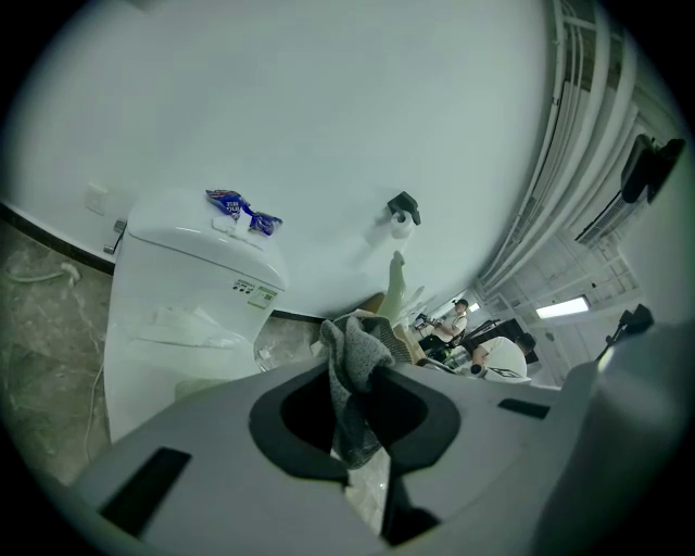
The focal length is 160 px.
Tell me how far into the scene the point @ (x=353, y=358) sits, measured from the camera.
9.4 centimetres
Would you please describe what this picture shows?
A gripper holds a grey cloth near a white toilet against a plain wall, with a blue packet on top of the toilet tank and people in the background.
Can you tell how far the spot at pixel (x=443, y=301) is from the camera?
348.2 centimetres
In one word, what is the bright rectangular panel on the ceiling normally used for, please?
Lighting
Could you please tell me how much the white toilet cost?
The photo doesn't show what the toilet cost, so I can't tell.
